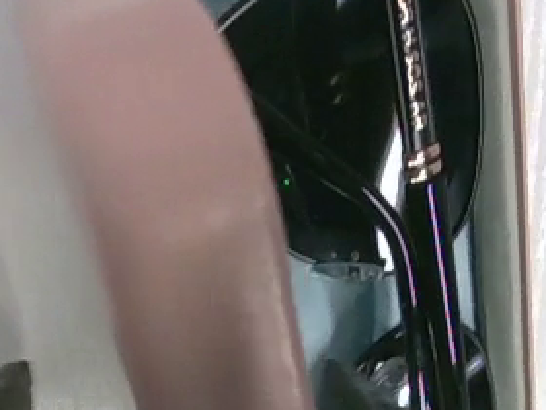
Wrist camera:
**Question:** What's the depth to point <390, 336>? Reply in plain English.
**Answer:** 16.1 cm, roughly.

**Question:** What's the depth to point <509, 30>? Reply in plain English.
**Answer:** 15.9 cm, roughly.

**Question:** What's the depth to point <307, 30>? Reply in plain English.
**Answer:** 13.4 cm, roughly.

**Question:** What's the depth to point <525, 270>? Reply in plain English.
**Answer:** 18.1 cm, roughly.

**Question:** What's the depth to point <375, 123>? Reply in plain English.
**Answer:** 13.9 cm, roughly.

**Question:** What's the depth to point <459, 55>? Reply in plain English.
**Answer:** 14.5 cm, roughly.

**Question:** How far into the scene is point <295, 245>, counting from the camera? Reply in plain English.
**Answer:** Estimated at 14.8 cm.

